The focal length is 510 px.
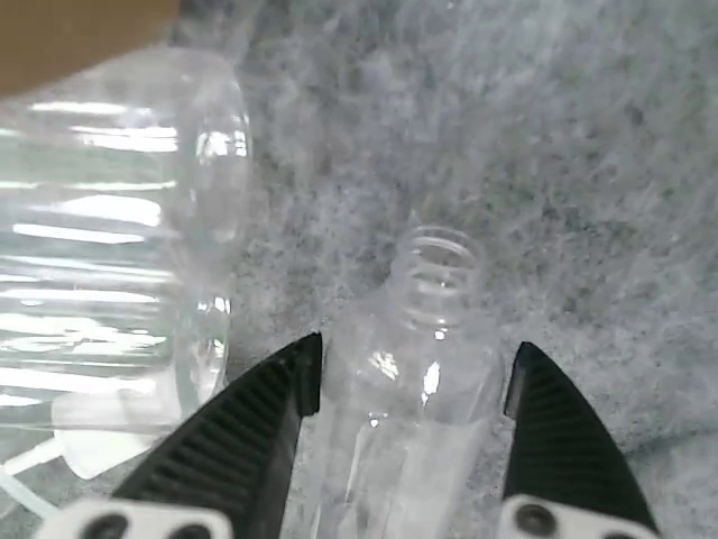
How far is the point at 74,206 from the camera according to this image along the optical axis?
12.7 centimetres

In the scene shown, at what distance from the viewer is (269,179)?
0.119m

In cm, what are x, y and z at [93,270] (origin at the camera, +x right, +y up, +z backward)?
(-7.0, -0.1, -13.7)

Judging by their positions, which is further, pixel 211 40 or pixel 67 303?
pixel 67 303

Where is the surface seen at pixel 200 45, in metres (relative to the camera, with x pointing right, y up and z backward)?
(-0.032, 0.046, -0.105)

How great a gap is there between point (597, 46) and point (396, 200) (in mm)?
50

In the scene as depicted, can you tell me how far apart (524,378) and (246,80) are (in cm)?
8.9

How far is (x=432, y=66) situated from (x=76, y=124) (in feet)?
0.264

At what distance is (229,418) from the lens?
100 mm

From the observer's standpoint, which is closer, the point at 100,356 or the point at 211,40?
the point at 211,40

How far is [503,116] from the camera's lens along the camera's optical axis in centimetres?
10.6

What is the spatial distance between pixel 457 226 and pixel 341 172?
0.030m

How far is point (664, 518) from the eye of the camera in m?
0.177

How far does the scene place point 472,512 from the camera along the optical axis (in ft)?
0.622

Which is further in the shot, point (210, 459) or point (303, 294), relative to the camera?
point (303, 294)

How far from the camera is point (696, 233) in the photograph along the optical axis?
117mm

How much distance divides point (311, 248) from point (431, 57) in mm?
53

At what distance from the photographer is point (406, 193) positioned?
118mm

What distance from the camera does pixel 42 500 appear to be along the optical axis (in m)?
0.206

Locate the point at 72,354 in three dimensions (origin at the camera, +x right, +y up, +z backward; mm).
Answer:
(-85, -26, -154)

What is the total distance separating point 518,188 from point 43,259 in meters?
0.123
